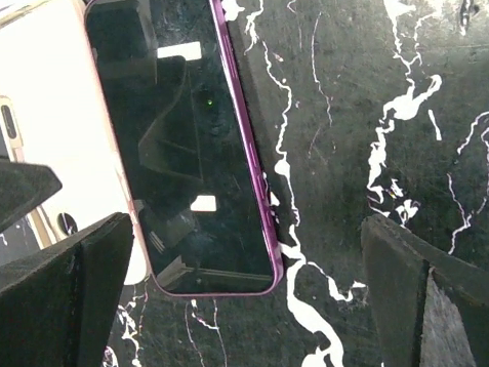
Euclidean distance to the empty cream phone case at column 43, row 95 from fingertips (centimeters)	15.7
